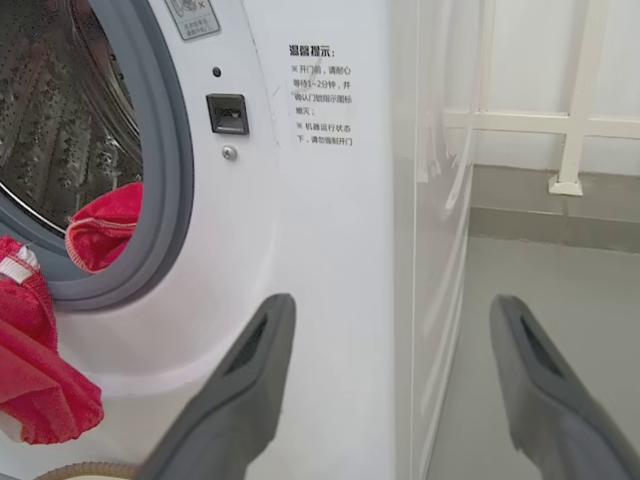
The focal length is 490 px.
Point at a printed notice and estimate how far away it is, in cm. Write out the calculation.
Pixel: (321, 77)
Edge pixels: (321, 44), (322, 149)
Size in pixels = √((322 - 321)² + (149 - 44)²) = 105 px
Actual size ≈ 4.7 cm
Depth = focal length × actual size / size in pixels = 490 × 4.7 / 105 = 21.9 cm
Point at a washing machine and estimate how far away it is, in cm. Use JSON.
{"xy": [40, 35], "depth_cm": 61.6}
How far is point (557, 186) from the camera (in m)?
1.089
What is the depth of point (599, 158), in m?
1.174
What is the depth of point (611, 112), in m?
1.078
